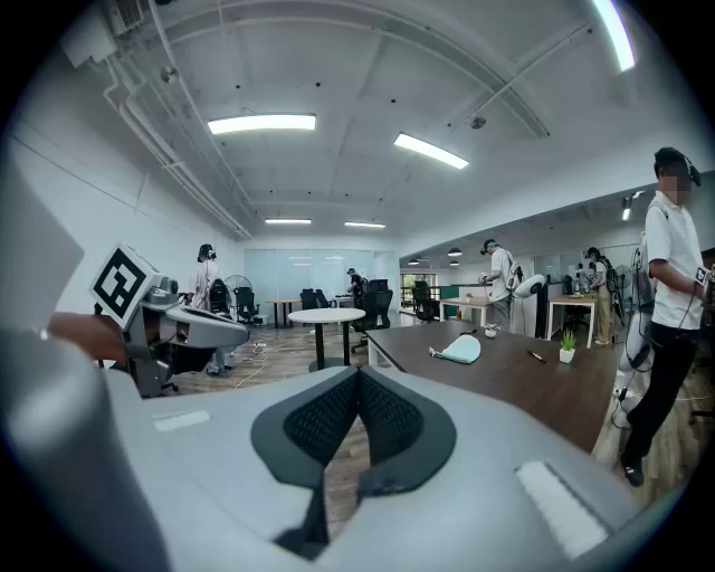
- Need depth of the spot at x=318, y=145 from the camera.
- 8.5 feet
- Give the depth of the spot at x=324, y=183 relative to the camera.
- 12.6 feet
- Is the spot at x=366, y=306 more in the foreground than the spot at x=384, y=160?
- yes
